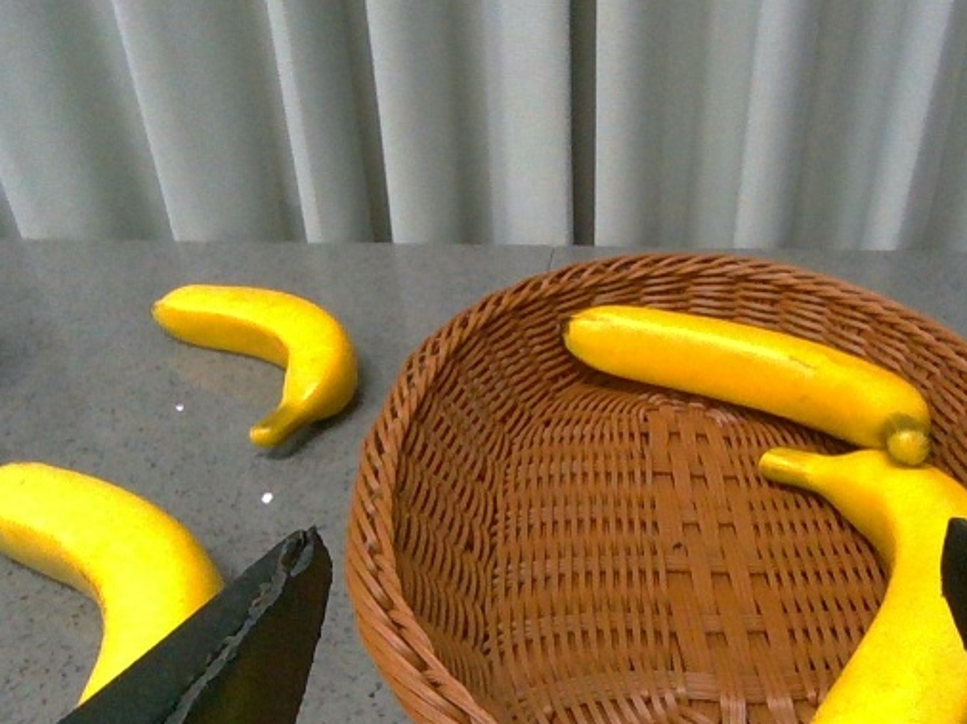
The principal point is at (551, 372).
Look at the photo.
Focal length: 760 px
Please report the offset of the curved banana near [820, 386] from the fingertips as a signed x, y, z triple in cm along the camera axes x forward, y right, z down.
(24.9, 11.6, -1.6)

